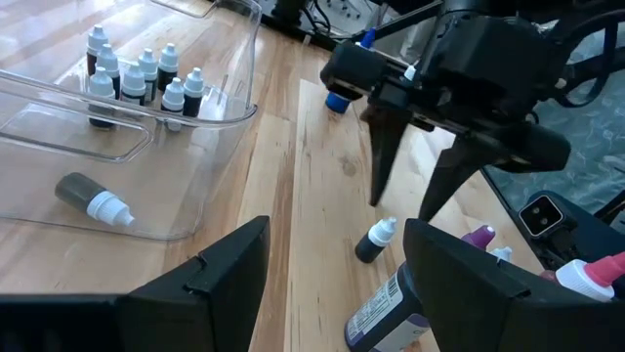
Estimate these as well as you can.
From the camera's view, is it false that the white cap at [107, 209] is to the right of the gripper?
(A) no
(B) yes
(B)
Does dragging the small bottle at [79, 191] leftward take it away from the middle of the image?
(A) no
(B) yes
(B)
